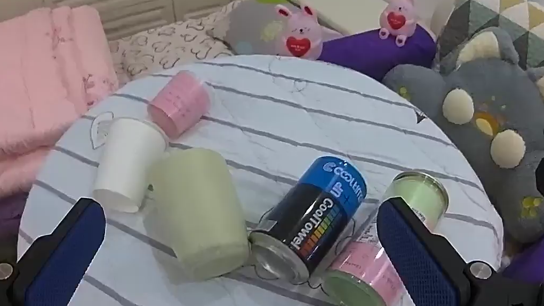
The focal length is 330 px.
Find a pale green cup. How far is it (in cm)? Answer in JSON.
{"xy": [199, 211], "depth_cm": 26.2}
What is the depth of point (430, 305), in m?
0.065
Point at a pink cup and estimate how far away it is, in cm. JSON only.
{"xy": [182, 102], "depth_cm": 39.8}
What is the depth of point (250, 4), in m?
1.424
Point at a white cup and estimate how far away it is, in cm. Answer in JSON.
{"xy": [134, 143], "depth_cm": 32.8}
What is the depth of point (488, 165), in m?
0.622
